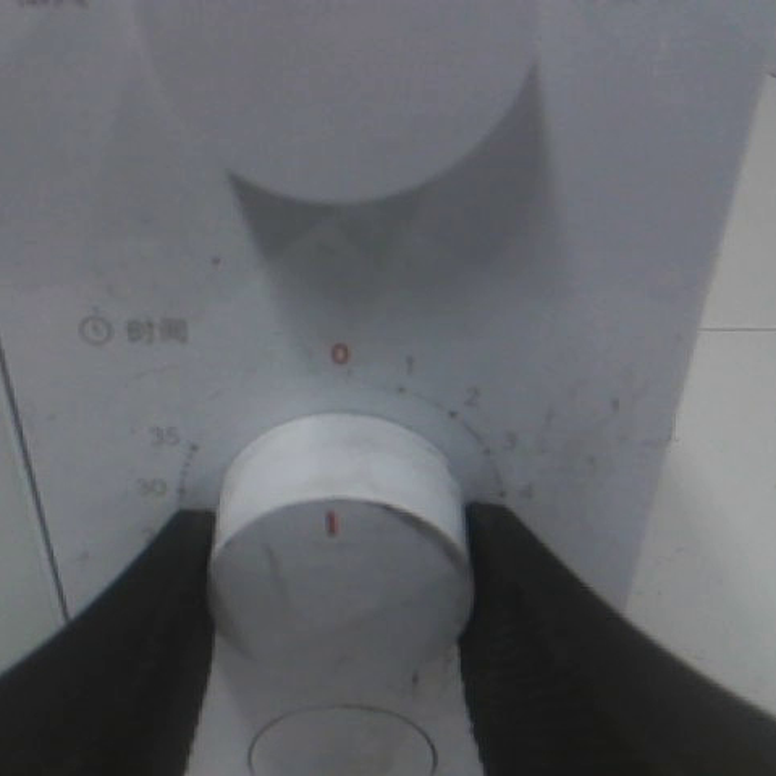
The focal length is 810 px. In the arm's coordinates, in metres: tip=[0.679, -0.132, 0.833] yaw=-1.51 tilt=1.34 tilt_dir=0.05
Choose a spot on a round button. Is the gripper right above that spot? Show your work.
Round button: pixel (343, 752)
Spot straight below the gripper: (336, 569)
Gap right in the image: about 0.003 m
Gap up in the image: about 0.003 m
Image right, in the arm's axes = (cos(yaw), sin(yaw)) = (cos(-1.51), sin(-1.51)) = (0.061, -0.998)
Image up, in the arm's axes = (-sin(yaw), cos(yaw)) = (0.998, 0.061)
Move = gap right * image right + gap up * image up = 0.003 * (0.061, -0.998) + 0.003 * (0.998, 0.061) = (0.003, -0.003) m
New position = tip + move = (0.679, -0.132) + (0.003, -0.003) = (0.682, -0.135) m
Length of the move = sqrt(0.003^2 + (-0.003)^2) = 0.004 m
Lined up (within 0.02 m)? 0.004 < 0.02, so yes
